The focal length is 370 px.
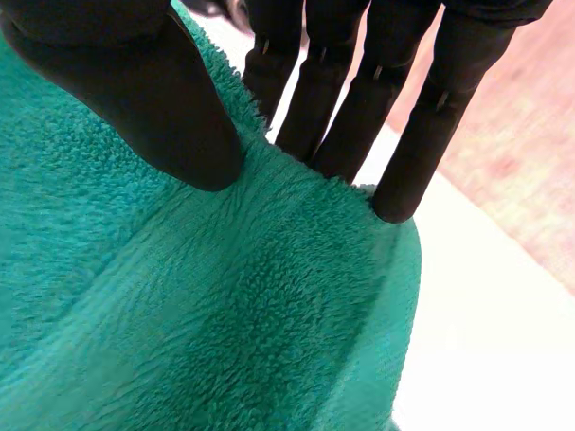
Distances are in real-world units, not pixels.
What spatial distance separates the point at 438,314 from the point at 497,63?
1.264 feet

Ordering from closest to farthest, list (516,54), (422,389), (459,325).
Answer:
(422,389) → (459,325) → (516,54)

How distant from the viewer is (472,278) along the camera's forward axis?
384mm

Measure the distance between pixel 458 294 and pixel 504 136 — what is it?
0.936 feet

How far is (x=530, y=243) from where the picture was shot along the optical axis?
0.516 m

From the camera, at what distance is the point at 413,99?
0.597 m

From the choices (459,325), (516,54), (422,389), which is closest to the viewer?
(422,389)

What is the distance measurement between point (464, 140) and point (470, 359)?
365 millimetres

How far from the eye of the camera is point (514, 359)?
1.045ft

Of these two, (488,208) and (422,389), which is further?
(488,208)

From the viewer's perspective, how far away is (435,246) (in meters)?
0.393

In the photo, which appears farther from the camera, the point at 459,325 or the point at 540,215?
the point at 540,215

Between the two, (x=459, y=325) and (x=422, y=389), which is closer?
(x=422, y=389)

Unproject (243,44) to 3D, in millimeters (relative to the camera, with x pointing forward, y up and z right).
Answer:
(565, 262, -67)

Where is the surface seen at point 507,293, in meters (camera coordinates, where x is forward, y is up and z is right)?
(0.399, -0.083, 0.234)

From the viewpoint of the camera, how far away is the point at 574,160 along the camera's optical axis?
468 millimetres

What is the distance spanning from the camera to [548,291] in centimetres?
46.4

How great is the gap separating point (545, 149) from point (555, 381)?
0.984 ft

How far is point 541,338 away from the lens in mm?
367

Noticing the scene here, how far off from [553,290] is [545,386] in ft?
0.690

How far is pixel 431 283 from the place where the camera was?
13.26 inches

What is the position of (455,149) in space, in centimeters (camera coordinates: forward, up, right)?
(56.3, 10.0, 25.3)

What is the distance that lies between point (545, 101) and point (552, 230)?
16.8cm
